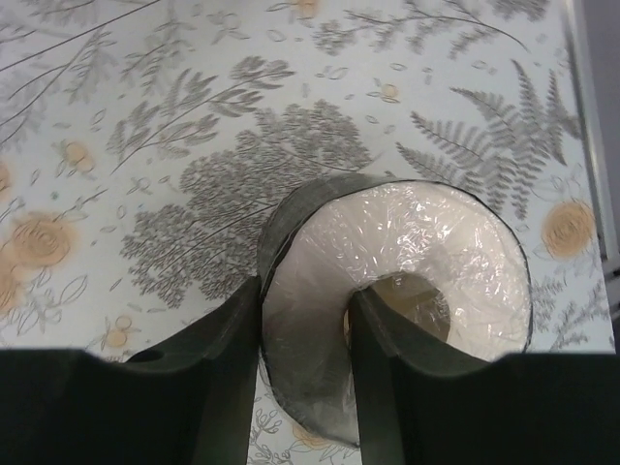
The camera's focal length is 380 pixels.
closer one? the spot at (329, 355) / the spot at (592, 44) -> The spot at (329, 355).
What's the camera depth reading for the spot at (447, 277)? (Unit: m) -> Approximately 0.127m.
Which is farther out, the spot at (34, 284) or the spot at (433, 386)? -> The spot at (34, 284).
